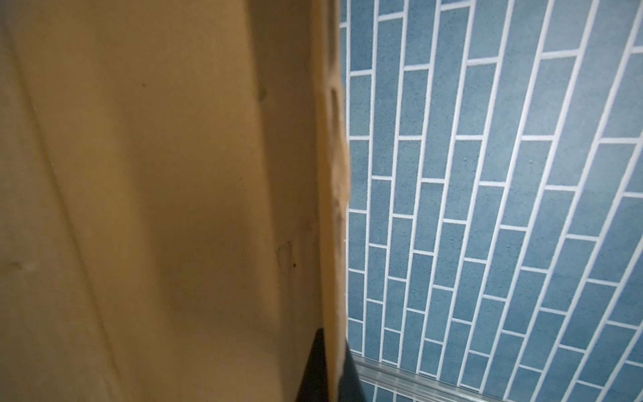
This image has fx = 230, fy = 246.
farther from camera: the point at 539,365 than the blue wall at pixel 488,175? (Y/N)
Y.

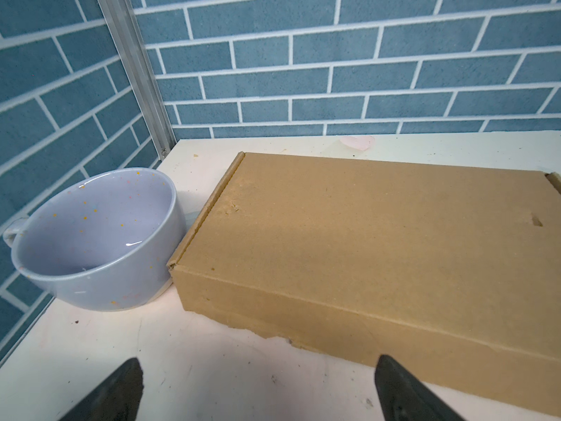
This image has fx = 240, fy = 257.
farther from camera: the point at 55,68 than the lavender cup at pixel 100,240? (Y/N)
Y.

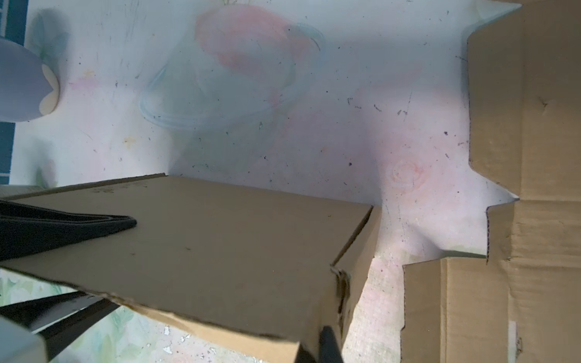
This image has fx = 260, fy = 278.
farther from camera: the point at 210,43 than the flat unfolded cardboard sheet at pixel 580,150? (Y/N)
Y.

